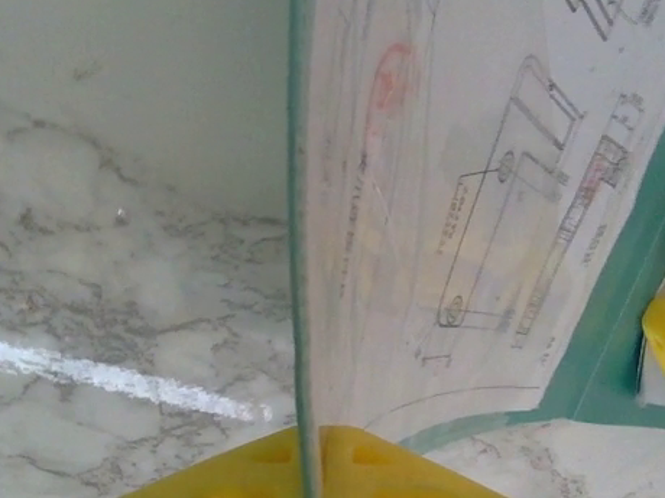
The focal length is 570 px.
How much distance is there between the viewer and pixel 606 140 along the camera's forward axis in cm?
21.8

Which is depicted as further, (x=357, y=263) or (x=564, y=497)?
(x=564, y=497)

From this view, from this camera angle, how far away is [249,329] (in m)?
0.17

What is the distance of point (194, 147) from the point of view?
0.15 metres

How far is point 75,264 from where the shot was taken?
13.9cm

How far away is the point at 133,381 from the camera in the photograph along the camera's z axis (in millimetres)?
155

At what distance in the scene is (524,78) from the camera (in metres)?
0.19

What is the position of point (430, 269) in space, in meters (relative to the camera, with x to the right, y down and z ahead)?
(0.033, 0.007, 0.194)

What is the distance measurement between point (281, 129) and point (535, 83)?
0.09m

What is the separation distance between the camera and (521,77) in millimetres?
189

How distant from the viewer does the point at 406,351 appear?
0.20m

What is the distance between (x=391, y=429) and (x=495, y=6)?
0.15 meters

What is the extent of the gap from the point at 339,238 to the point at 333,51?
2.09 inches

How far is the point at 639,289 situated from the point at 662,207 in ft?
0.13

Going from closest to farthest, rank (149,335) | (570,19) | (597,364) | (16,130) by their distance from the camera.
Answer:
(16,130), (149,335), (570,19), (597,364)

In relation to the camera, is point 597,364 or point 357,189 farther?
point 597,364

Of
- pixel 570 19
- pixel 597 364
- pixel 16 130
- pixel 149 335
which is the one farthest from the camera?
pixel 597 364

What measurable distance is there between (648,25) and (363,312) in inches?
5.77

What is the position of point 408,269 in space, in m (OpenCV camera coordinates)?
(0.025, 0.007, 0.190)

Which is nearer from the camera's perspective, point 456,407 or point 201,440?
point 201,440

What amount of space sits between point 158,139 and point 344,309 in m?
0.08

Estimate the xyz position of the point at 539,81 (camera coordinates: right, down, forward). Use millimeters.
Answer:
(69, -56, 193)

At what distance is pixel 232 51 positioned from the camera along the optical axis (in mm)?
144
